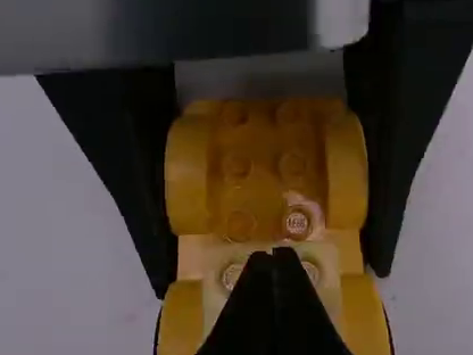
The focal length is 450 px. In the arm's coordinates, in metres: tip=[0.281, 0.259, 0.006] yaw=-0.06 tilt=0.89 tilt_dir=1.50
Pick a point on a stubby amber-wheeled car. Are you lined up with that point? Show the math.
Stubby amber-wheeled car: at (265, 192)
Spot straight below the gripper: (274, 289)
Offset right in the picture ≈ -0.002 m
Offset up in the picture ≈ 0.021 m
Picture right, in the arm's axes = (cos(yaw), sin(yaw)) = (cos(-0.06), sin(-0.06)) = (0.998, -0.060)
Picture up, in the arm's axes = (-sin(yaw), cos(yaw)) = (0.060, 0.998)
Move = offset right × picture right + offset up × picture up = -0.002 × (0.998, -0.060) + 0.021 × (0.060, 0.998) = (-0.001, 0.021) m
Target = tip + move = (0.281, 0.259) + (-0.001, 0.021) = (0.280, 0.280) m
Distance to move = √((-0.001)² + 0.021²) = 0.021 m
Lined up (within 0.02 m)? 0.021 ≥ 0.02, so no
